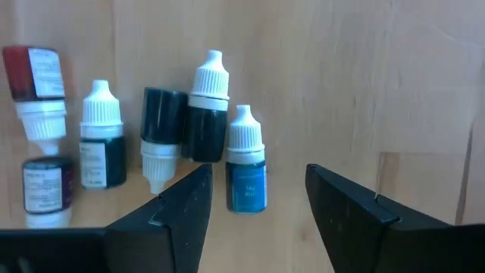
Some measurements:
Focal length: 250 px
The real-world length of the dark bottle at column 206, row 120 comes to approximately 4.8 cm.
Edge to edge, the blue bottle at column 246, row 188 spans 1.7 cm.
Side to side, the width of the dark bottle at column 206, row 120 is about 1.7 cm.
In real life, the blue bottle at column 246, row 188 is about 4.8 cm long.
